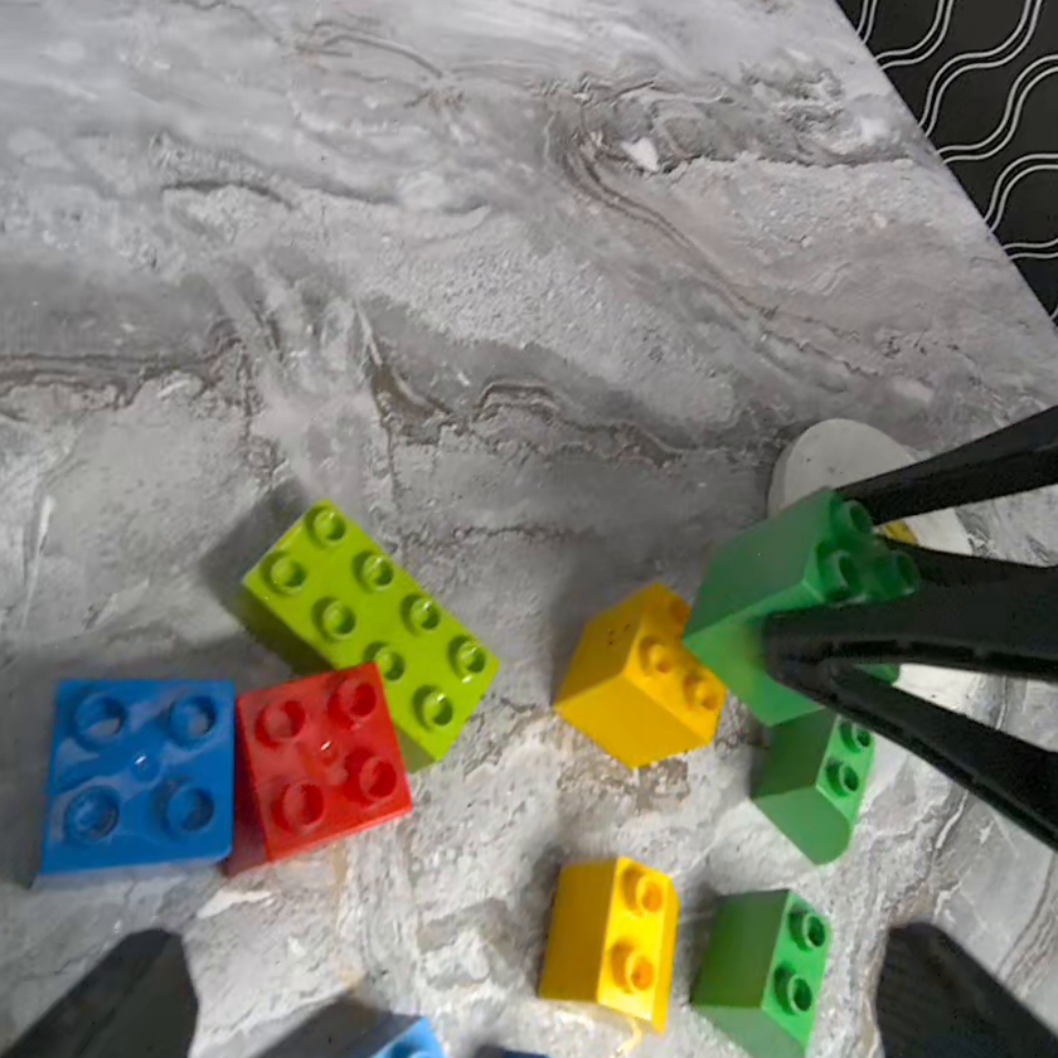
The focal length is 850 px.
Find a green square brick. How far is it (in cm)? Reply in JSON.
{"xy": [768, 944], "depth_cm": 22.9}
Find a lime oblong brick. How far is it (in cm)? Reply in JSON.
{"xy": [349, 614], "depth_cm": 21.0}
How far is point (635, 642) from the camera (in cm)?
22.9
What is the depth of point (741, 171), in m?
0.434
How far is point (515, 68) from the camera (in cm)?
36.9
